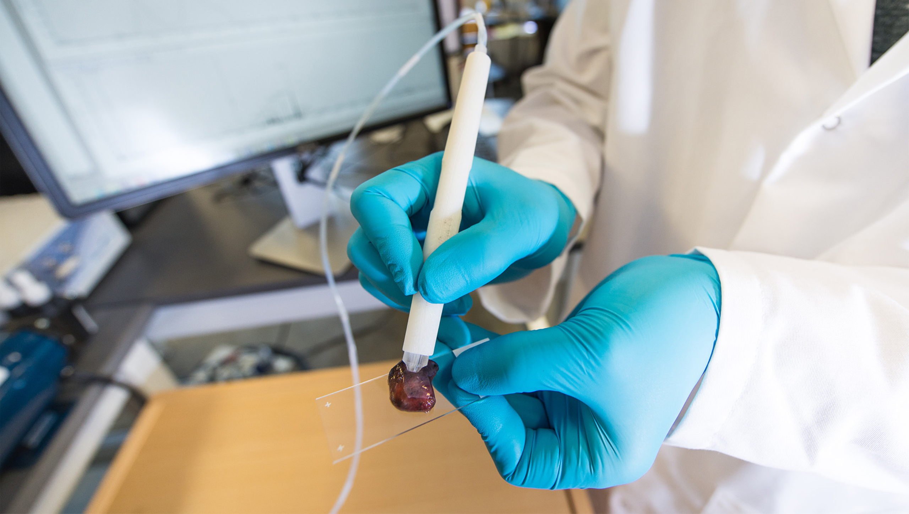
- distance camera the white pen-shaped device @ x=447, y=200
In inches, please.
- Roughly 7.8 in.
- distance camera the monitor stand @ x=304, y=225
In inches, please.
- Roughly 16.5 in.
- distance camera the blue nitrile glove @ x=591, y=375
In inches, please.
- Roughly 7.5 in.
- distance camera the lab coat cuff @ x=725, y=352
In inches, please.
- Roughly 7.6 in.
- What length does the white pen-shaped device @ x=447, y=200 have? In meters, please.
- It measures roughly 0.140 m.
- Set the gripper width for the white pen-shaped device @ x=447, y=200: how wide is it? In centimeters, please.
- That'd be about 1.1 cm.
